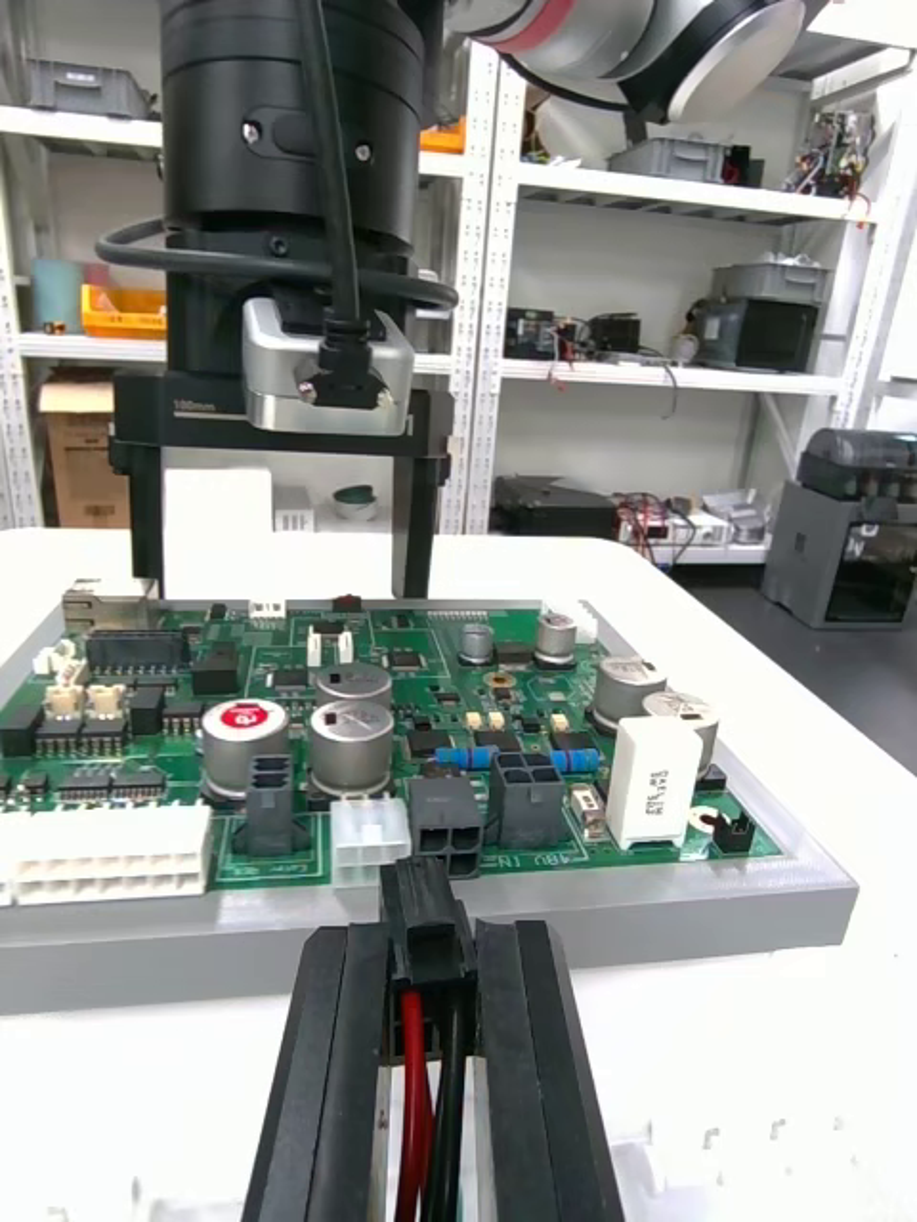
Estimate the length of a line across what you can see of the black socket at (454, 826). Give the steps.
Physical size ≈ 1.4 cm
Edges: (411, 826), (482, 826)
Apparent size = 482 − 411 = 71 px
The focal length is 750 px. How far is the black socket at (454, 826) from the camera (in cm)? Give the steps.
Distance = focal length × physical size / apparent size = 750 × 1.4 / 71 = 14.8 cm
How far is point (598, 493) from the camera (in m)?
2.864
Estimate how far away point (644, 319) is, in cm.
295.9
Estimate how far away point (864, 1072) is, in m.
0.267
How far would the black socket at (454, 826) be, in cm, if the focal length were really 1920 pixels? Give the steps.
Distance = focal length × physical size / apparent size = 1920 × 1.4 / 71 = 37.9 cm
